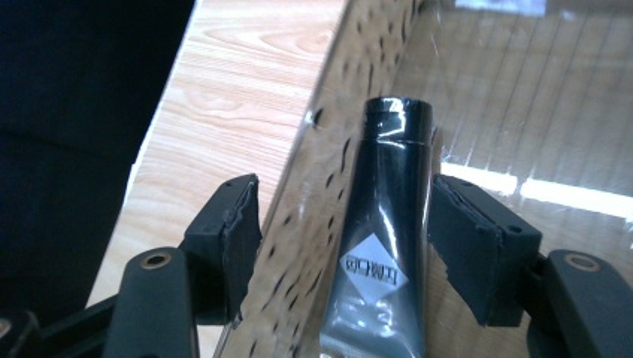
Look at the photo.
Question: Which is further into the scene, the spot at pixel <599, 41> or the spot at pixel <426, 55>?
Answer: The spot at pixel <426, 55>

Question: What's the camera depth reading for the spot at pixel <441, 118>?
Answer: ~190 mm

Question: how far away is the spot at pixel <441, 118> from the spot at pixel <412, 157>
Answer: ~47 mm

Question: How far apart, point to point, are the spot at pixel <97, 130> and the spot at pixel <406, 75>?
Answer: ~1029 mm

